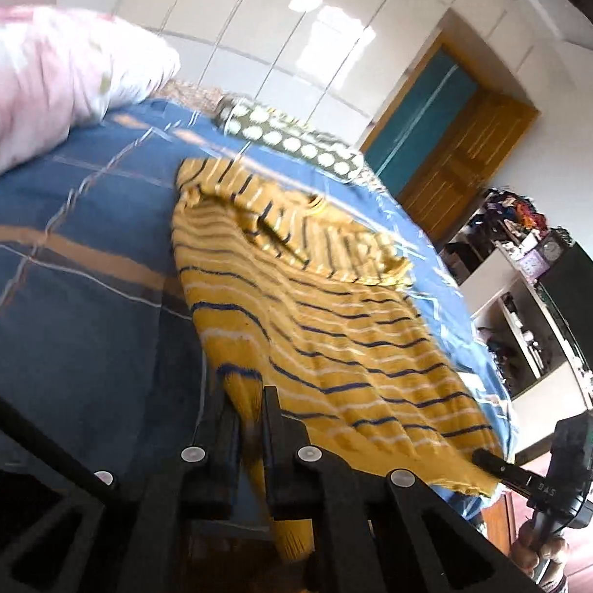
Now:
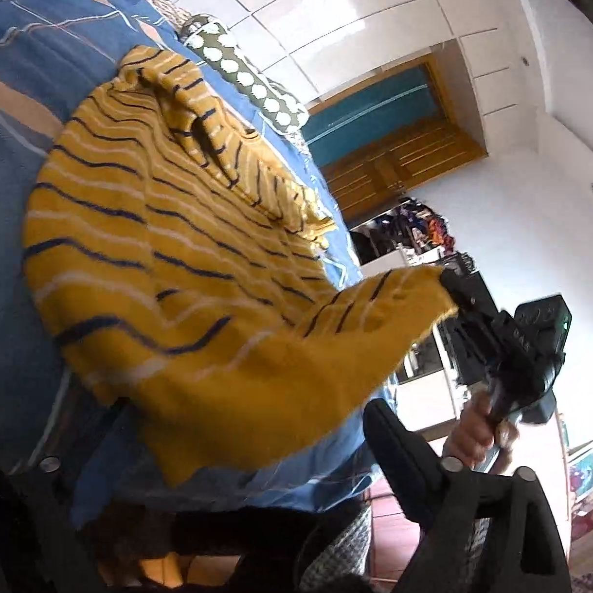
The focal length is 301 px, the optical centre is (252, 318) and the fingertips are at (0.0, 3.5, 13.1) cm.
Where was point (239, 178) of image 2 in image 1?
[310, 258]
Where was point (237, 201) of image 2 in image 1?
[313, 279]
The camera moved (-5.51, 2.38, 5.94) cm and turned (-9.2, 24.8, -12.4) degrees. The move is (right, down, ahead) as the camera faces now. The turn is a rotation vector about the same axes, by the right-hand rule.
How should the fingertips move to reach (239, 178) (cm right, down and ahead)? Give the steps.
Same point in image 1: (310, 258)
Lens distortion: too large to triangulate
Depth ≈ 30.7 cm
Right of the camera ≈ -1.5 cm
Down from the camera ≈ -15.4 cm
Offset = (right, down, depth) - fingertips = (-1.5, -15.4, 30.7) - (0.0, 3.5, 13.1) = (-1.5, -18.9, 17.6) cm
Between the fingers? no
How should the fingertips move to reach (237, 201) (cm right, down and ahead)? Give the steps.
Same point in image 1: (313, 279)
Lens distortion: small
Without the rotation = (313, 279) rotated by (9.2, -24.8, 12.4) degrees = (194, 228)
Parallax in x = 194 - 237 = -43 px
Pixels from centre = 194 - 252 = -58 px
Depth = (focal length · move right - pixels from centre · move ahead) / parallax = (301 · (-5.51) - (-58) · 5.94) / (-43) = (-1658.51 - (-344.52)) / (-43) = -1313.99 / (-43) = 30.6 cm
Right of the camera ≈ -1.7 cm
Down from the camera ≈ -12.6 cm
Offset = (right, down, depth) - fingertips = (-1.7, -12.6, 30.6) - (0.0, 3.5, 13.1) = (-1.7, -16.1, 17.5) cm
Between the fingers? no
